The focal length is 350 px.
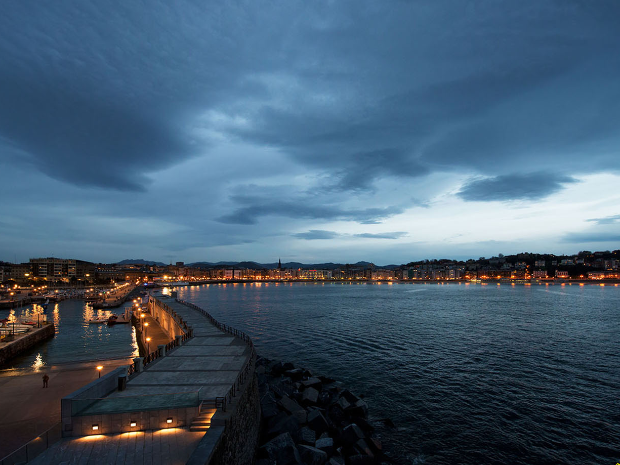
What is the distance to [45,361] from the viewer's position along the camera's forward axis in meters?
32.8

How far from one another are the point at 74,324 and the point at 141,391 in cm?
5257

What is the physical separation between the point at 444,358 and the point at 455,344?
7.06m

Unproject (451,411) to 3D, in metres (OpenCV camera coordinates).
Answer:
(8.92, 11.32, 21.66)

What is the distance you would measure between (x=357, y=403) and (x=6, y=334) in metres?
39.8

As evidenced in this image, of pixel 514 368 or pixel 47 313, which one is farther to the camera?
pixel 47 313

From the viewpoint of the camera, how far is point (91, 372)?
2805 cm

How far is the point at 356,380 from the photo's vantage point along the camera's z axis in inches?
1075

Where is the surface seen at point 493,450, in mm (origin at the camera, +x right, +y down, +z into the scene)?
(9226, 11015, 17277)

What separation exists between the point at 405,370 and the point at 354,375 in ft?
15.8

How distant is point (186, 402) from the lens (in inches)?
483

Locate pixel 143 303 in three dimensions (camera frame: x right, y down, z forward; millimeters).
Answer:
(-37630, 16345, 77883)

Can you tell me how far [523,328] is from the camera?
51.1 metres

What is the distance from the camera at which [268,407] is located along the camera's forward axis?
19.5m

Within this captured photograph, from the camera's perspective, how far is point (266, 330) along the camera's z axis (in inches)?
1963

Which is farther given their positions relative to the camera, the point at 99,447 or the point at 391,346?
the point at 391,346

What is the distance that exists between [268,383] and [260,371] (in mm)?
3192

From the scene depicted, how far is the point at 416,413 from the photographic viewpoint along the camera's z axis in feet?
70.3

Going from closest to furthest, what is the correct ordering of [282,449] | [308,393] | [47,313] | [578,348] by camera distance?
[282,449], [308,393], [578,348], [47,313]

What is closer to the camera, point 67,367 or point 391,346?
point 67,367

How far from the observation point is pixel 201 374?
57.3ft

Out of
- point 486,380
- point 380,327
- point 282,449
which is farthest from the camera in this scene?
point 380,327

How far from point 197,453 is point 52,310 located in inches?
3481
